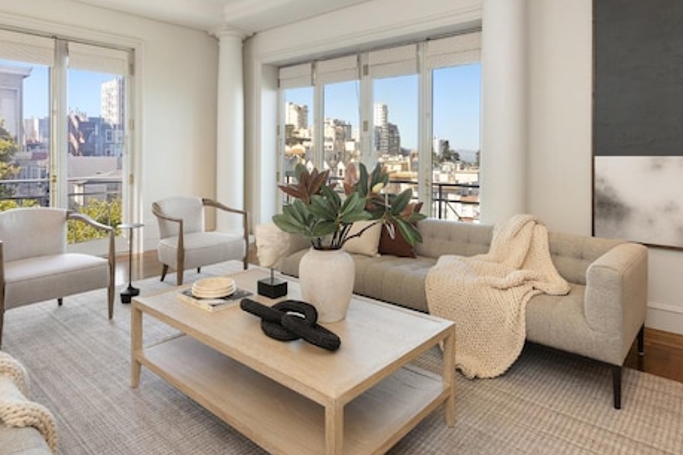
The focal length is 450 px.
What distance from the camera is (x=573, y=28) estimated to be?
327cm

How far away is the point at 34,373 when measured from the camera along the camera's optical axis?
93.5 inches

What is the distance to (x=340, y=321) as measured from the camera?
202 centimetres

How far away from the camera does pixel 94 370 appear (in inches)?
94.8

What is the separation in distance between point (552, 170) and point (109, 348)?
10.9 feet

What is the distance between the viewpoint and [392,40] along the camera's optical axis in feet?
14.7

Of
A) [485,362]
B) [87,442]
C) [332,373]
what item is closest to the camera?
[332,373]

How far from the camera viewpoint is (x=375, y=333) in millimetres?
1891

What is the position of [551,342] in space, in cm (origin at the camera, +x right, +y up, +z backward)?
(105, -57, -231)

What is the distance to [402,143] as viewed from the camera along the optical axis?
4.67 meters

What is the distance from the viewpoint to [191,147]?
18.5 feet

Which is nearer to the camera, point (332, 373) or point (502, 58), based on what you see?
point (332, 373)

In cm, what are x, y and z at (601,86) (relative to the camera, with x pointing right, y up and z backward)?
(186, 101, -317)

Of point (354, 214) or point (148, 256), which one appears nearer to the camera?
point (354, 214)

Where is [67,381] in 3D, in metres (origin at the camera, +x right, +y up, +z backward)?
(-1.39, -0.78, -2.31)

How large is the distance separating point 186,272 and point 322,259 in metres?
2.72

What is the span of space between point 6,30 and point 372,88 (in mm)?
3656

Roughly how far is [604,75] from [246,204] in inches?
171

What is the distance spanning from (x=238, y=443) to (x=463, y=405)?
1.03m

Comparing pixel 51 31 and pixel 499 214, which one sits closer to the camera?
pixel 499 214

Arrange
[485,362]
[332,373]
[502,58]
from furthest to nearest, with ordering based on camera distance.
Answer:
[502,58] → [485,362] → [332,373]

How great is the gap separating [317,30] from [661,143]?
350 centimetres

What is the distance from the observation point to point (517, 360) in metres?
2.61
